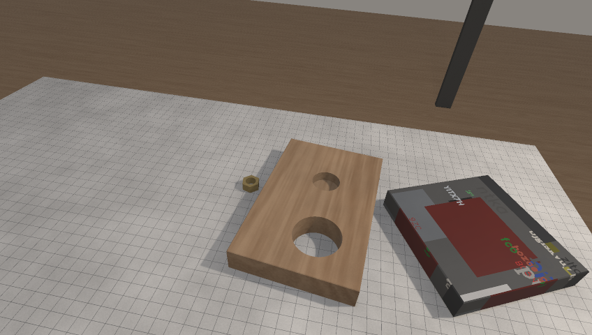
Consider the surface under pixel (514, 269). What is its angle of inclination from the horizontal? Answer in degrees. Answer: 0°
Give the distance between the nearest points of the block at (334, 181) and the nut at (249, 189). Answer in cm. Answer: 1.1 centimeters
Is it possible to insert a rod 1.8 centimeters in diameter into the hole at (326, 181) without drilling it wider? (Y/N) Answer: Y
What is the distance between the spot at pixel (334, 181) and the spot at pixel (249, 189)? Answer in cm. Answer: 8.6 centimeters
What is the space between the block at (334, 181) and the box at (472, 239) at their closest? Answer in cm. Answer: 0.9 centimeters
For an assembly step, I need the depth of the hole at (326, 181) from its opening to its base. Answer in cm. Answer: 1.0 centimeters
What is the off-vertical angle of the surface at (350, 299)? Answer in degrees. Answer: 0°
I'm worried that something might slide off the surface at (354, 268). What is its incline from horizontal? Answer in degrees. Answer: 0°
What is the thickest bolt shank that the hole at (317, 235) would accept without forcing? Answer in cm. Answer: 4.2 centimeters
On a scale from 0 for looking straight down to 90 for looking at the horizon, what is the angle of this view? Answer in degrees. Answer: 50°
